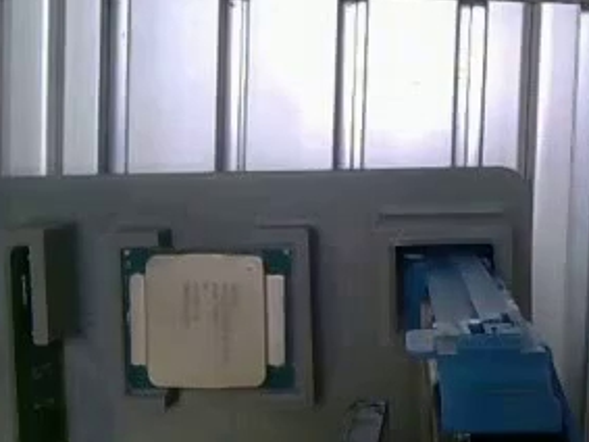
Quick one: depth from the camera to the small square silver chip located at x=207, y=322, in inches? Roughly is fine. 10 inches
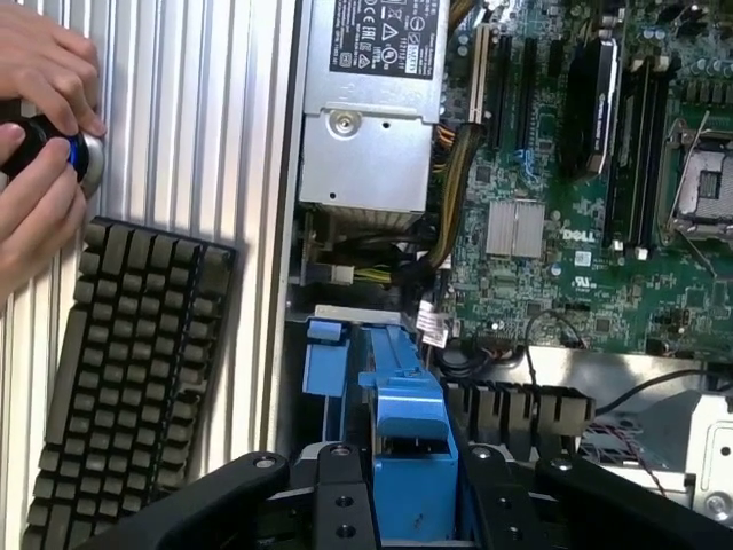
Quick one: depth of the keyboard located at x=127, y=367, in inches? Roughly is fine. 15 inches
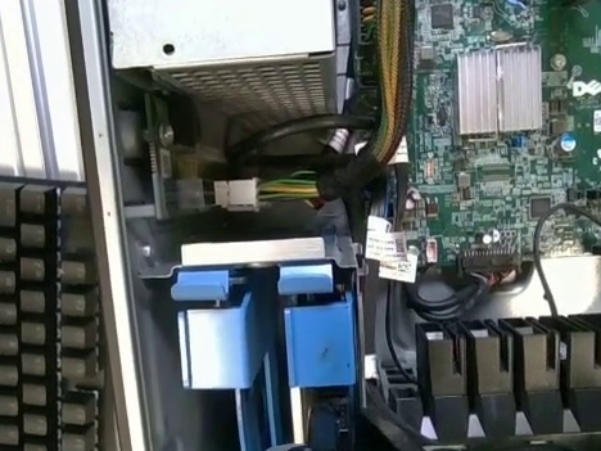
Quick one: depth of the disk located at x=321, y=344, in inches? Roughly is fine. 6 inches
